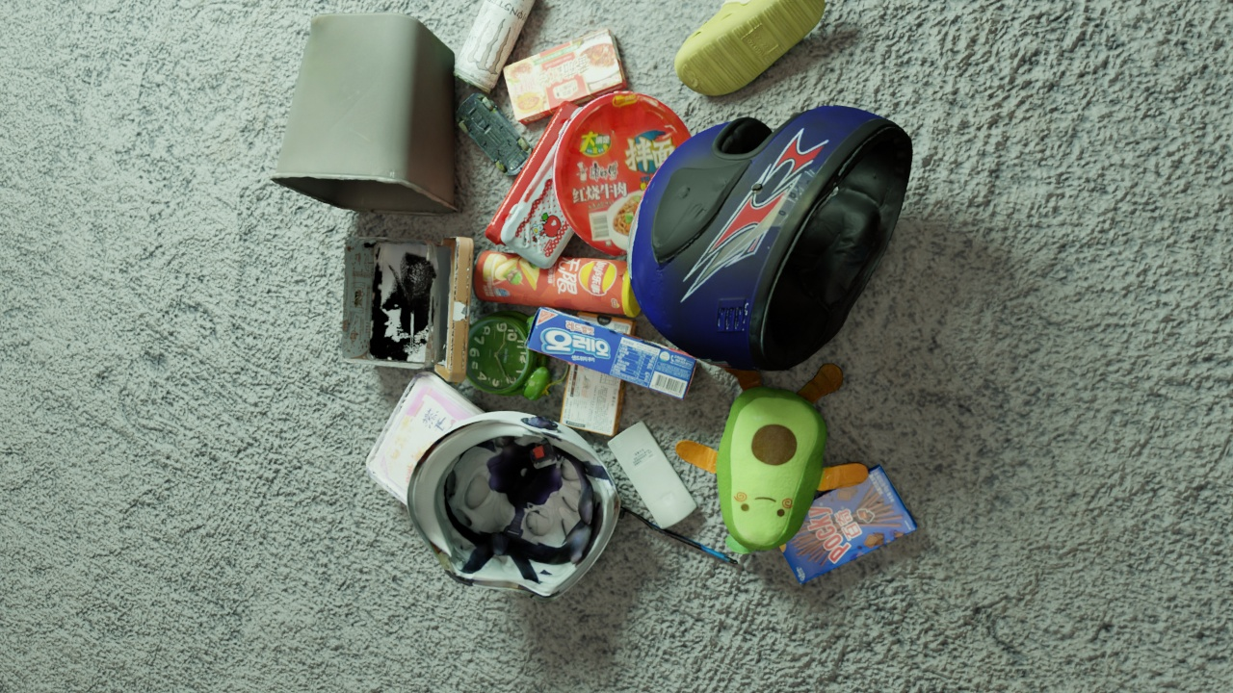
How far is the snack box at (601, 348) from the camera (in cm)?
109.6
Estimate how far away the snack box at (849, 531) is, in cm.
106.6
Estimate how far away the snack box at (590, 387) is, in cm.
115.1
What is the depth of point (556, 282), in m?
1.103
